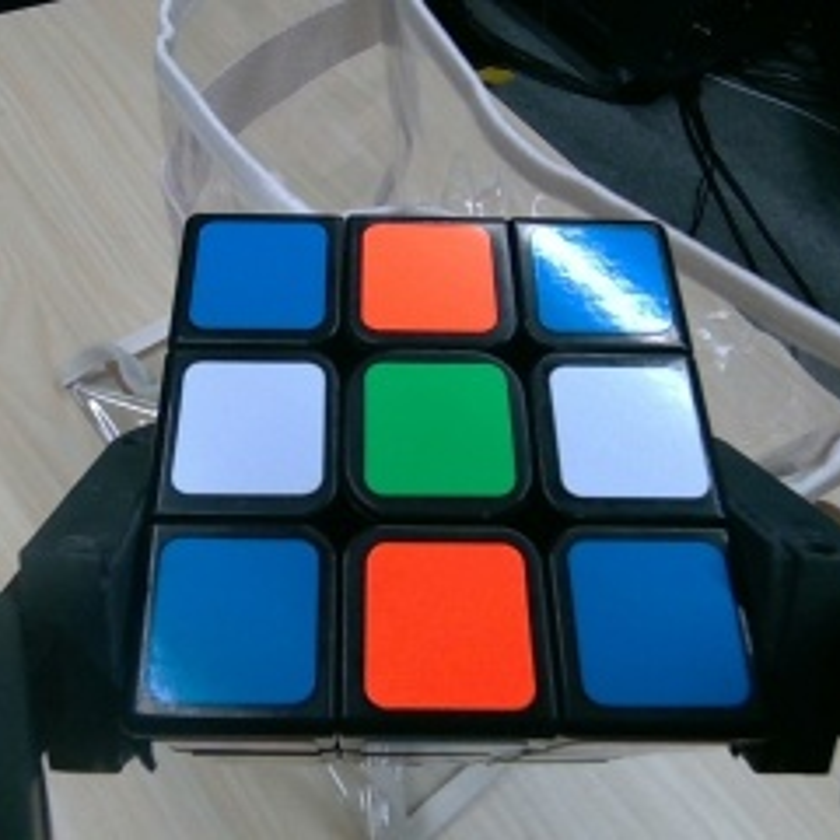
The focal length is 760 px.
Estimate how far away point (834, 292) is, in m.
1.529
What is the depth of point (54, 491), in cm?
32.6
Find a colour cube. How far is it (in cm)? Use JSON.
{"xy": [442, 582], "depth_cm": 7.2}
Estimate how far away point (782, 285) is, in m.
1.509
